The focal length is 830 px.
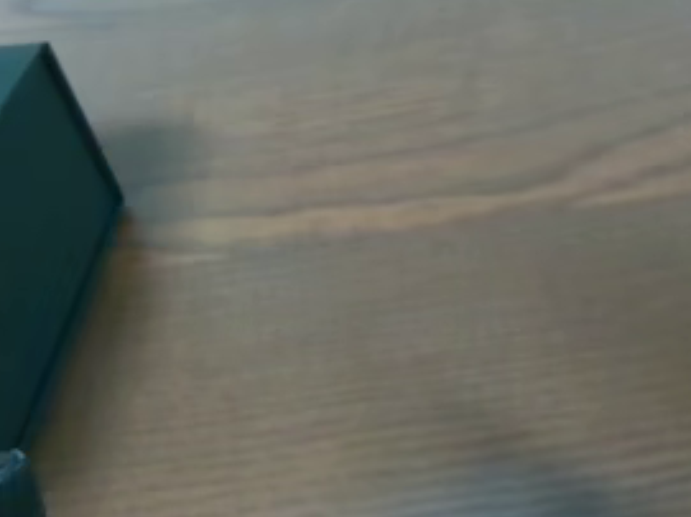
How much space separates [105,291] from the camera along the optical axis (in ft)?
1.098

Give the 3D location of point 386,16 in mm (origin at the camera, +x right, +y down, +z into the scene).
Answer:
(23, -131, 441)

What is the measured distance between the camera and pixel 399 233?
1.069 feet

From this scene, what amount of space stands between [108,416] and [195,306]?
0.050 metres

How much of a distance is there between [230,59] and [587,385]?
0.870 feet

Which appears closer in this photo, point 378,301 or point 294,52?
point 378,301

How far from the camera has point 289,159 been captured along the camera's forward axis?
0.370m

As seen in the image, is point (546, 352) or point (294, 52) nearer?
point (546, 352)

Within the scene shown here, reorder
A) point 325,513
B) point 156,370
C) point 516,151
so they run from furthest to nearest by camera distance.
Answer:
point 516,151, point 156,370, point 325,513

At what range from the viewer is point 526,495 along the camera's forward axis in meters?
0.243

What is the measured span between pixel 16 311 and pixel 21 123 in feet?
0.212

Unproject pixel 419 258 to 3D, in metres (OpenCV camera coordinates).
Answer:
(0.029, 0.000, 0.315)

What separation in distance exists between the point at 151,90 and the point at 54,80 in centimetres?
11.7

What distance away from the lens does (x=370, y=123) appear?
1.238ft

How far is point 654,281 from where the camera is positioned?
0.285 meters

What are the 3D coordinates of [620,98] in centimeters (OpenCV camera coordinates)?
(12.4, -7.2, 35.7)

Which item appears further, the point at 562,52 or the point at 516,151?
the point at 562,52

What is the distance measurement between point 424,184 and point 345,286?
0.061 meters

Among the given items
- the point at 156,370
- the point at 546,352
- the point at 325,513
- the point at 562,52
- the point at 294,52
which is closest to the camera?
the point at 325,513

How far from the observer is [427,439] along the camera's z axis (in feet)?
0.861

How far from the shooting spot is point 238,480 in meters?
0.267

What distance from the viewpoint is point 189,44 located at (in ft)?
1.492

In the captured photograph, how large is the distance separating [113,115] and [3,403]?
0.183 meters
